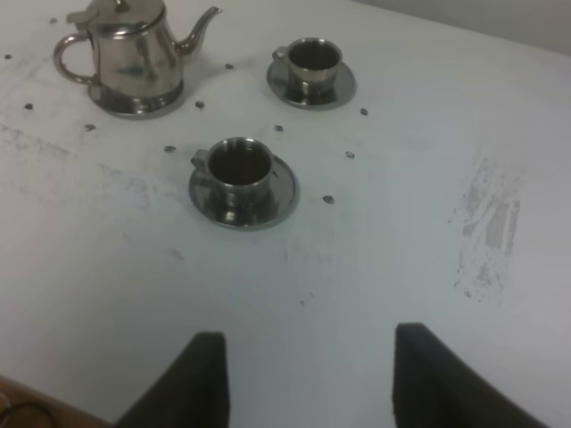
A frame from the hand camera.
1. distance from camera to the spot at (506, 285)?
17.0 inches
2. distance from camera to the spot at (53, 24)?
25.1 inches
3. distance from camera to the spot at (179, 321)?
15.6 inches
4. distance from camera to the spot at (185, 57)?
21.8 inches
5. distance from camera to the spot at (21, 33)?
24.5 inches
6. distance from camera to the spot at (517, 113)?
22.7 inches
